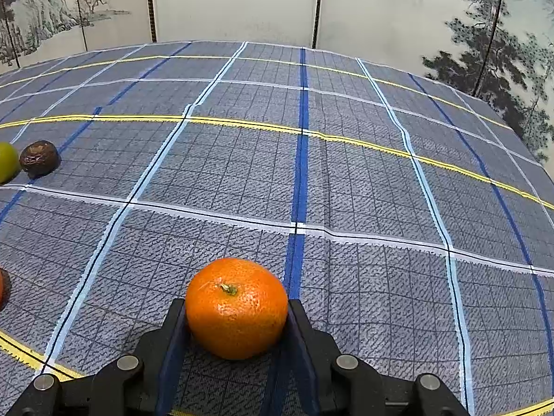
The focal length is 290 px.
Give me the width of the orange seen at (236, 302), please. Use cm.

3.8 cm.

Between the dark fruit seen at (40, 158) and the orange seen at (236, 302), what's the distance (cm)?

19.6 cm.

